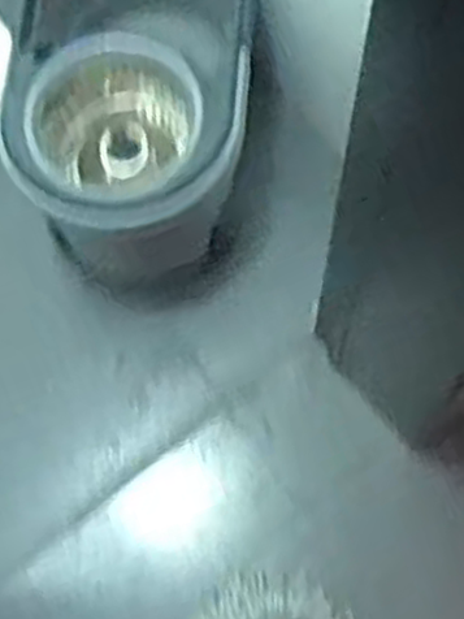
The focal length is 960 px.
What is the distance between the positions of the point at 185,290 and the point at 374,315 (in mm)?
277

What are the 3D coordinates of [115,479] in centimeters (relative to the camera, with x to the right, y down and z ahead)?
(-15.5, 22.5, 127.5)

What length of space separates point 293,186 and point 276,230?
0.066 meters

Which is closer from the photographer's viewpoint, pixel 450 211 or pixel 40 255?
pixel 450 211

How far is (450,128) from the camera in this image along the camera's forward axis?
1081 millimetres

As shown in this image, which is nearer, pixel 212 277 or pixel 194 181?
pixel 194 181

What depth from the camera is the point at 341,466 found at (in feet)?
4.226

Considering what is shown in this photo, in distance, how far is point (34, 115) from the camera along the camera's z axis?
1.149 m

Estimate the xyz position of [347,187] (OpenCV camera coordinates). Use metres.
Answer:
(0.146, -0.153, 1.200)

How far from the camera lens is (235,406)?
1.306m

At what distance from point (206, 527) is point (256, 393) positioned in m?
0.192

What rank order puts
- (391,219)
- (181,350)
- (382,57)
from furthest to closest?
1. (181,350)
2. (391,219)
3. (382,57)

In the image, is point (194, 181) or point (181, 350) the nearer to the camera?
point (194, 181)

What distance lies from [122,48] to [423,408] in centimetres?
60.1

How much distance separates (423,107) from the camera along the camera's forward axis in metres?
1.080

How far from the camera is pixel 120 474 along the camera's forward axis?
4.204 feet

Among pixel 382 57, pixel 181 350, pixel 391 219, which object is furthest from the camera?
pixel 181 350

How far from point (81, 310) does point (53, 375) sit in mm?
107

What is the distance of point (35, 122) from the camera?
1143mm

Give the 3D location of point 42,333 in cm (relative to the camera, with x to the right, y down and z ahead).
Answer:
(-27.1, 3.4, 137.8)

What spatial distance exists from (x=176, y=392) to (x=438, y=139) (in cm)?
49.9

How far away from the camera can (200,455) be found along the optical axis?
129.1 cm

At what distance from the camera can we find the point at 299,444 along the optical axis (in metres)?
1.290
